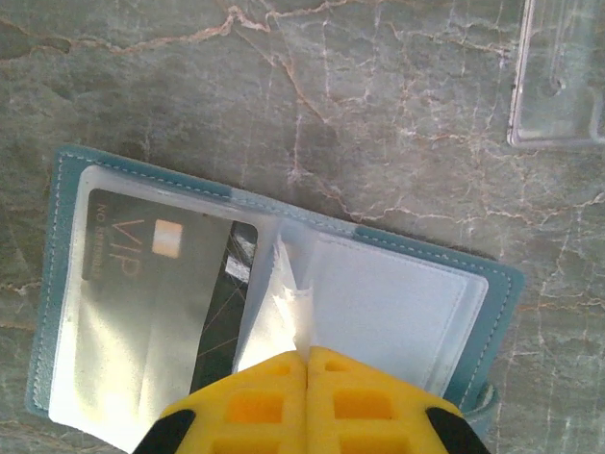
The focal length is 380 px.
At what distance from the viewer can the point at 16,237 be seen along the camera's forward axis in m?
0.134

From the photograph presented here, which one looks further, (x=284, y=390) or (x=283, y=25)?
(x=283, y=25)

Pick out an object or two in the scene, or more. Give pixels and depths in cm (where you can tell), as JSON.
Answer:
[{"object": "clear rack", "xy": [564, 84]}, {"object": "card holder", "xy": [390, 305], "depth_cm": 13.2}, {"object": "loose translucent sleeve leaf", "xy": [288, 300], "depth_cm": 12.2}, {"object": "black card", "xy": [160, 276], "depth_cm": 12.5}]

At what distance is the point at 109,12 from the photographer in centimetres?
12.0

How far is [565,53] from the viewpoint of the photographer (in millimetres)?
118

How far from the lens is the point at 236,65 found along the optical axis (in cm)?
12.2

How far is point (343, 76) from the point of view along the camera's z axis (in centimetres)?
12.1

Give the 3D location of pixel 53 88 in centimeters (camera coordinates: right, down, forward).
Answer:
(-8.3, -4.6, 12.5)

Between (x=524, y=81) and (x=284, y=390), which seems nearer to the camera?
(x=284, y=390)

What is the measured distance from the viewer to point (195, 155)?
0.417 ft

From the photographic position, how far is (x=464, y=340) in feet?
0.442

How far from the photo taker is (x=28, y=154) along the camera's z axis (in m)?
0.129

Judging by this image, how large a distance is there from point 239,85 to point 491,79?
0.082 meters

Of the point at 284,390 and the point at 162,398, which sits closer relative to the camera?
the point at 284,390

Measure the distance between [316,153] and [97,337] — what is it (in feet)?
0.327

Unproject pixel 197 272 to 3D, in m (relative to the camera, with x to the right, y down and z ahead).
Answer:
(-0.034, 0.015, 0.123)

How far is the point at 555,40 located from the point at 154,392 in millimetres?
179
